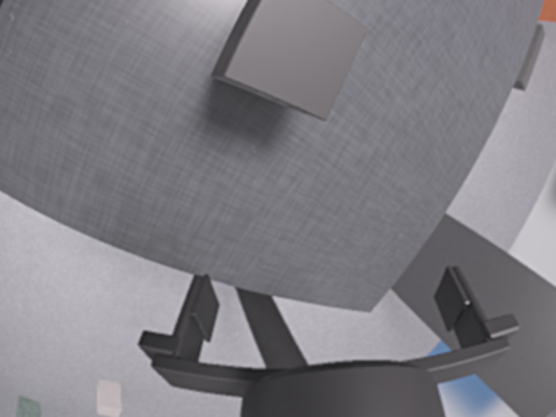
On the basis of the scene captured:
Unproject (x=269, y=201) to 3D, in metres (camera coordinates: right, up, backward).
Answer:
(-0.008, 0.006, -0.235)

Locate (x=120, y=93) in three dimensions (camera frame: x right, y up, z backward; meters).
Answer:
(-0.110, 0.076, -0.155)

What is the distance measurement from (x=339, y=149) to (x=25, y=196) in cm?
27.5

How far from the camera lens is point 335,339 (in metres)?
2.041

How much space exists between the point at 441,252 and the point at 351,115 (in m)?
1.527

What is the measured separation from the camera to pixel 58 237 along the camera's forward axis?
37.21 inches

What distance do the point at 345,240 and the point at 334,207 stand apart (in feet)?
0.165

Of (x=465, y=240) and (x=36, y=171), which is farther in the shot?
(x=465, y=240)

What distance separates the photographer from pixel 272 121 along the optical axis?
0.203 metres

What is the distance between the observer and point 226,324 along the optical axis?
59.60 inches

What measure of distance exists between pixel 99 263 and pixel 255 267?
115.7 centimetres

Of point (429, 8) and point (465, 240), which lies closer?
point (429, 8)

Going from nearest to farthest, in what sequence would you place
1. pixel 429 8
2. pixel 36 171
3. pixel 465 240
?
pixel 36 171
pixel 429 8
pixel 465 240

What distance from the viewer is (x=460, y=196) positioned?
1807 mm

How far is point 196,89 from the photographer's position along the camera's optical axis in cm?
17.3

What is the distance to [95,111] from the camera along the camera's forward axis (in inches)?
6.04

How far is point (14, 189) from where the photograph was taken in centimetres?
14.8
